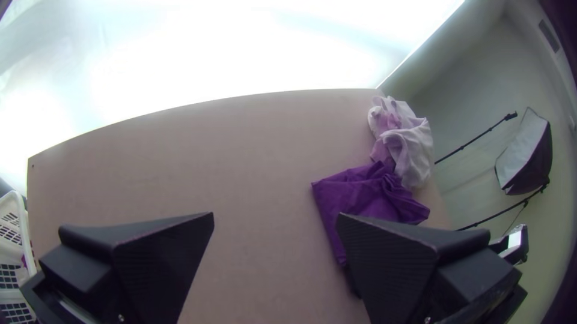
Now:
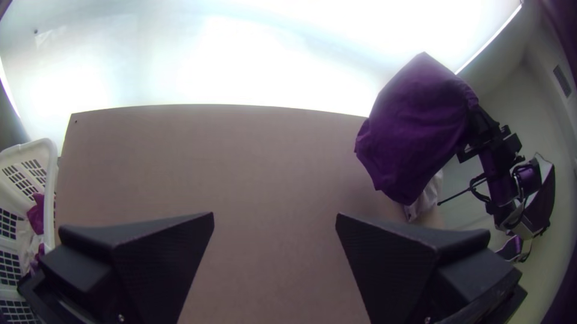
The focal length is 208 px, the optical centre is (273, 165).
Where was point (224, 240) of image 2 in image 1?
hidden
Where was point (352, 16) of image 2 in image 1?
out of view
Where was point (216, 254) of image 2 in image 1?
hidden
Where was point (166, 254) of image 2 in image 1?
on the gripper
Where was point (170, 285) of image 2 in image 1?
on the gripper
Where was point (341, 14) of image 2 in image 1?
out of view
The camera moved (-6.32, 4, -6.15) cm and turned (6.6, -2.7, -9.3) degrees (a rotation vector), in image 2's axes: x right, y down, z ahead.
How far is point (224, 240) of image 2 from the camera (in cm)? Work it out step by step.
Match in image 1: hidden, so can't triangulate
Depth ≈ 33.2 cm
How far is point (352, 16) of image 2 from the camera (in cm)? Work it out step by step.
Match in image 1: out of view, so can't triangulate
Depth ≈ 45.7 cm
